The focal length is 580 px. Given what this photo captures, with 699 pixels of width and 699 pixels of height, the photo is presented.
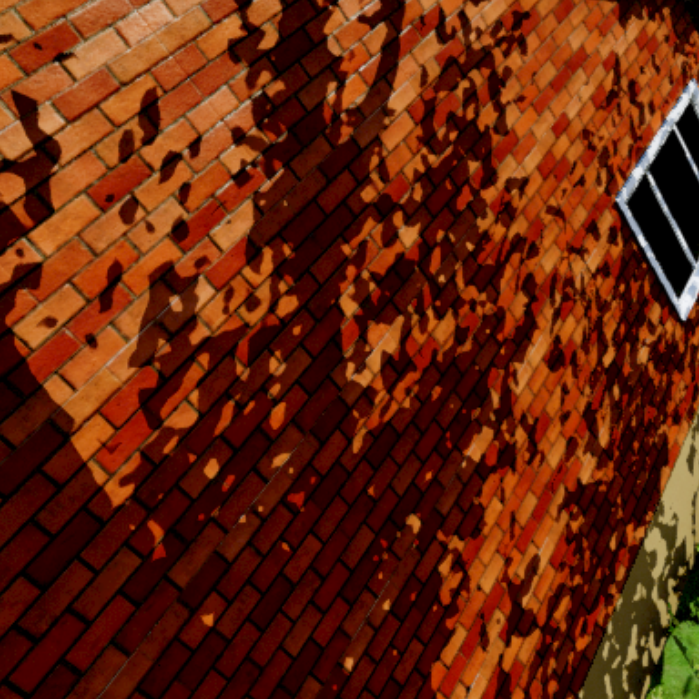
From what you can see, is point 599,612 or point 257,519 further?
point 599,612

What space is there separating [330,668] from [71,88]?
124 inches

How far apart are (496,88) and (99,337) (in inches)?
125

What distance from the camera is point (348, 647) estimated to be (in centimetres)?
331

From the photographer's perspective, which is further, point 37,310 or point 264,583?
point 264,583

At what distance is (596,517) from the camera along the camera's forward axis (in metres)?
4.61

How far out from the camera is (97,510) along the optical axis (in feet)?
8.40

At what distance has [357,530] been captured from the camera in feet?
11.0

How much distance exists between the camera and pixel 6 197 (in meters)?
2.33

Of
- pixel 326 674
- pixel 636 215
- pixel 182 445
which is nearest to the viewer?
pixel 182 445

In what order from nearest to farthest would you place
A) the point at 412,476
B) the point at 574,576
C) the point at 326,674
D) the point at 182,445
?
the point at 182,445 < the point at 326,674 < the point at 412,476 < the point at 574,576

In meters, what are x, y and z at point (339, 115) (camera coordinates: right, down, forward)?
(-0.06, -1.36, 3.27)

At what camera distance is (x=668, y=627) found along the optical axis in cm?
510

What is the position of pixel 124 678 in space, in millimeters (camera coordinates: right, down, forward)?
(-982, 1416, 2642)

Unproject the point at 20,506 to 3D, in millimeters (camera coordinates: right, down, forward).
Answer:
(-1338, 630, 2394)

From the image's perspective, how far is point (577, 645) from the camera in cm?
445

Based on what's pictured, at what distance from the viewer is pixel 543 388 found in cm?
428

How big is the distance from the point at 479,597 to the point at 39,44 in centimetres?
391

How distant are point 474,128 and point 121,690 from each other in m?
3.73

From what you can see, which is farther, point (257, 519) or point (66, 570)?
point (257, 519)

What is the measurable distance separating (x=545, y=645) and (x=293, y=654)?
6.68 feet

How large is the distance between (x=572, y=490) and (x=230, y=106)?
3560 mm

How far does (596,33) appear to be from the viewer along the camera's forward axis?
15.5ft
